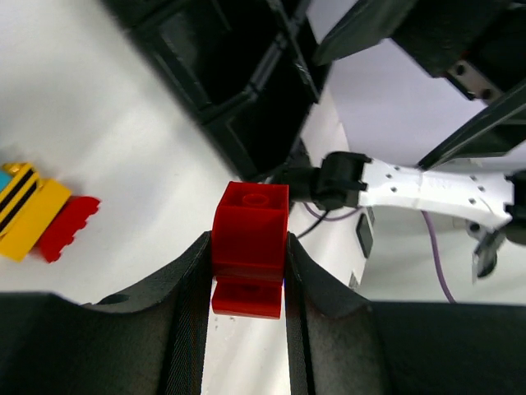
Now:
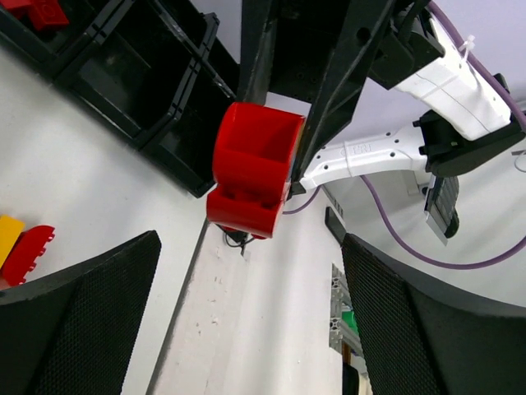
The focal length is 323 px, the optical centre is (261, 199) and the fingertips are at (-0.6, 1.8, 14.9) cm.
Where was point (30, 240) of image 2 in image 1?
[73, 212]
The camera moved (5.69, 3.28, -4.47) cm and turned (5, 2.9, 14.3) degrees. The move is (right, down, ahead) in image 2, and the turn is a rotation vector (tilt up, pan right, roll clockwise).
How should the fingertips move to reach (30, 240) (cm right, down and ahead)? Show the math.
Same point in image 1: (73, 212)
Lens distortion: small
Corrected for the turn = (73, 212) rotated by (-5, -2.9, -14.3) degrees = (61, 291)
Parallax in y = 291 - 240 = 51 px
Pixels from centre = 291 - 199 = 92 px
Depth = (focal length * move down - pixels from centre * move ahead) / parallax = (323 * 3.28 - 92 * (-4.47)) / 51 = (1059.44 - (-411.24)) / 51 = 1470.68 / 51 = 28.8 cm
Right of the camera: about -20.9 cm
Down from the camera: about 3.7 cm
Offset = (right, down, depth) - fingertips = (-20.9, 3.7, 28.8) - (-0.6, 1.8, 14.9) = (-20.3, 1.9, 13.9) cm
Between the fingers? no
